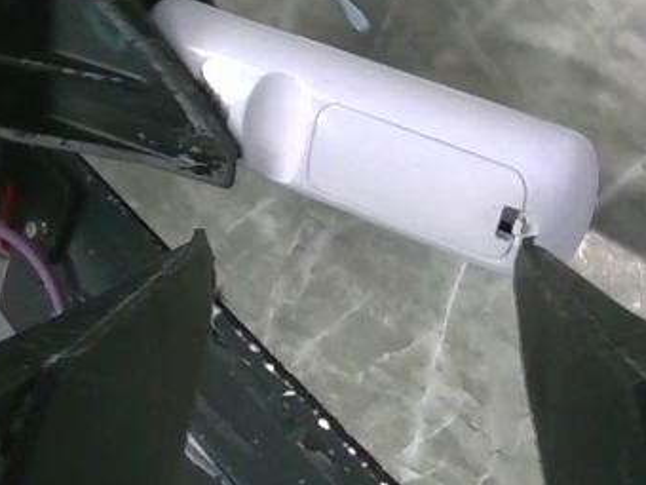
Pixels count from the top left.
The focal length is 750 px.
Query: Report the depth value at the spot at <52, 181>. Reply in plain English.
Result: 45.8 centimeters from the camera.
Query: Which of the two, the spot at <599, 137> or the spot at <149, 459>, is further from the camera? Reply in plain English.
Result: The spot at <599, 137>, it's more distant.
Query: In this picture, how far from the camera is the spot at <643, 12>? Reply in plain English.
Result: The depth is 22.9 centimeters.
